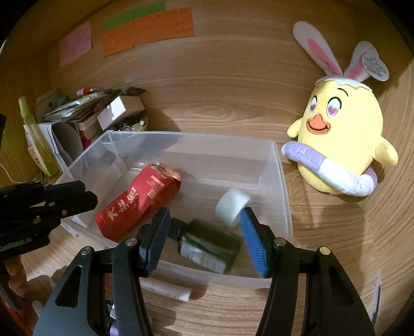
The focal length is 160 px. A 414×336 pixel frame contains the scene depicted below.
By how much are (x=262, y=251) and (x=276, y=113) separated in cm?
27.4

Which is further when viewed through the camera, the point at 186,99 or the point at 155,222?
the point at 186,99

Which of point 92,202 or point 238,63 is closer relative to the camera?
point 92,202

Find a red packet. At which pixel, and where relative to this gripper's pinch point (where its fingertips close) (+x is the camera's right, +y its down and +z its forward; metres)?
[137, 202], offset (-0.088, 0.003, 0.065)

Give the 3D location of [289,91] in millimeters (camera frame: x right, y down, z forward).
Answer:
(154, -146, 234)

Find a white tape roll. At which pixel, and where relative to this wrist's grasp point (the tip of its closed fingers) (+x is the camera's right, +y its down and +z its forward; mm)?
(233, 207), offset (30, 2, 38)

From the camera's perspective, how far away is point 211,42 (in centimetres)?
20.5

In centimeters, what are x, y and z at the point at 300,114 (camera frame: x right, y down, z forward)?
(18.7, -11.2, 25.6)

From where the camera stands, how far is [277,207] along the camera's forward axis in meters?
0.130

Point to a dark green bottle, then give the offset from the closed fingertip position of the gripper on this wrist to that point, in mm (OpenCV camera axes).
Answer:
(209, 245), offset (4, 30, 3)

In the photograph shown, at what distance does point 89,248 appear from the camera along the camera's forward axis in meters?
0.062

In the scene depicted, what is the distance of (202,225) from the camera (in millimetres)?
150

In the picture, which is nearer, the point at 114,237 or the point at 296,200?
the point at 114,237

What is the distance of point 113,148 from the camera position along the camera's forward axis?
240mm

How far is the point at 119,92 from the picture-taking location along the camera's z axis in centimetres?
25.3

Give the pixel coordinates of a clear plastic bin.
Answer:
(280, 176)

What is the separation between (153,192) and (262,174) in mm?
149

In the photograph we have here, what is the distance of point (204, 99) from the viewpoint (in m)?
0.279

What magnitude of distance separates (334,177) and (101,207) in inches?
12.50

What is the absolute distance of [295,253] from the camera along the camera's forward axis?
0.061 meters

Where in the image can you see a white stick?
(168,289)
